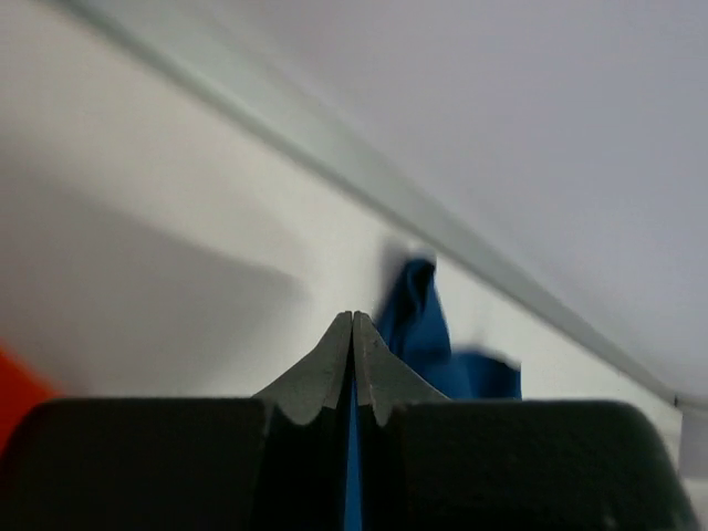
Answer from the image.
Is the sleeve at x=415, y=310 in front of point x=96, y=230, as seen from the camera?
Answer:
No
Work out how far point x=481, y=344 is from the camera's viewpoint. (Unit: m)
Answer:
Somewhere near 0.261m.
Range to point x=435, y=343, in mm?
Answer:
About 215mm.
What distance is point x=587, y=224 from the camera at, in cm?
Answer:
Maybe 23.1cm.
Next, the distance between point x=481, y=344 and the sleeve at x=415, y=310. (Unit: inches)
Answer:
Straight line: 3.1in.
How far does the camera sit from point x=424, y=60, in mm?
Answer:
Estimated at 144mm.
